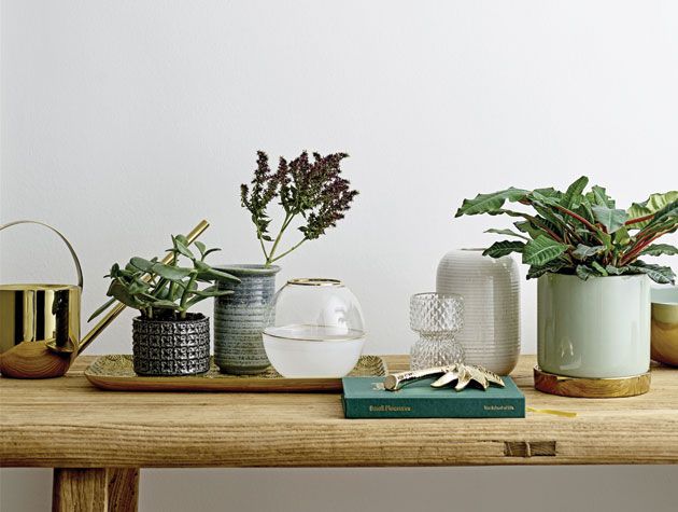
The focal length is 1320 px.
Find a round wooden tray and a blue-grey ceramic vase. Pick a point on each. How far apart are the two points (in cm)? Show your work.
Round wooden tray: at (591, 385), depth ~ 143.2 cm
Blue-grey ceramic vase: at (243, 319), depth ~ 152.1 cm
Difference across the image ~ 38.9 cm
Depth difference = 152.1 - 143.2 = 8.9 cm
Total distance = sqrt(difference across the image**2 + depth difference**2) = sqrt(38.9**2 + 8.9**2) = 39.9 cm
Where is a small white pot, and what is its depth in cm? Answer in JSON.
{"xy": [593, 326], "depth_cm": 142.9}
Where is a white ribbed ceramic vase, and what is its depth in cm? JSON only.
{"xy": [484, 306], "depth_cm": 152.7}
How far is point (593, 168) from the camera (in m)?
1.805
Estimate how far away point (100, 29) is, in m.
1.756
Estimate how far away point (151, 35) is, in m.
1.760
